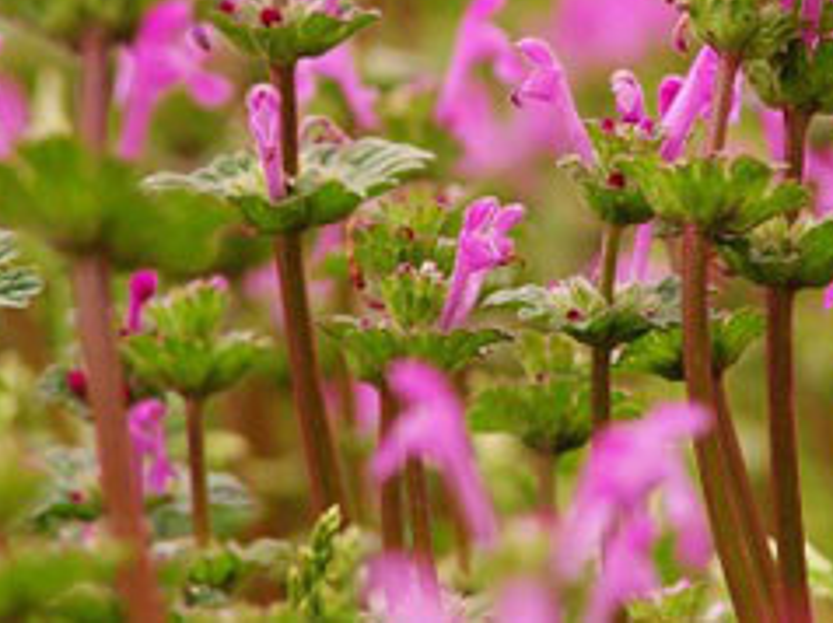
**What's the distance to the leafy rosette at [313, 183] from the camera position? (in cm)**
The depth is 33.3 cm.

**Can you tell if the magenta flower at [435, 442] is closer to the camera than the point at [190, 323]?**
Yes

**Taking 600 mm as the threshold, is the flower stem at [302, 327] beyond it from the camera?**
No

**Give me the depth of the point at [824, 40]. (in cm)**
It's about 33.5 cm away.

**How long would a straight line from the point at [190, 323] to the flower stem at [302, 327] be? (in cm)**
That's roughly 2.0 cm.

